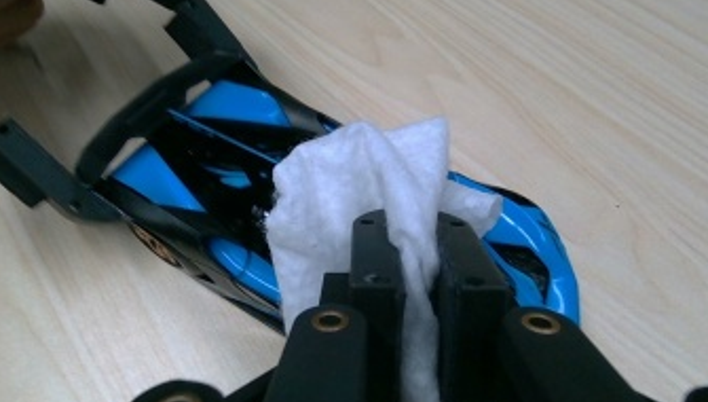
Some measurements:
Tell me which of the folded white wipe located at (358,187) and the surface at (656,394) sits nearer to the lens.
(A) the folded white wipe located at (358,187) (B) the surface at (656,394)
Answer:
A
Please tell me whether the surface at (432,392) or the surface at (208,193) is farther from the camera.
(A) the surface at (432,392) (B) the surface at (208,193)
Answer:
B
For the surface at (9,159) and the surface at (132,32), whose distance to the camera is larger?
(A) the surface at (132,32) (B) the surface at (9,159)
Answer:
A
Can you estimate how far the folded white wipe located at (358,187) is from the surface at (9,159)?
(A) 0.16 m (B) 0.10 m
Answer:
B
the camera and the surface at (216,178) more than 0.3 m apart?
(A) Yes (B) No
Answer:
B
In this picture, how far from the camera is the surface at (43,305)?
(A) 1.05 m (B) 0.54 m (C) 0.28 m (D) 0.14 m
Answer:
D
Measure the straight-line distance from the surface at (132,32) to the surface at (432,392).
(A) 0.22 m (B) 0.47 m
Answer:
A
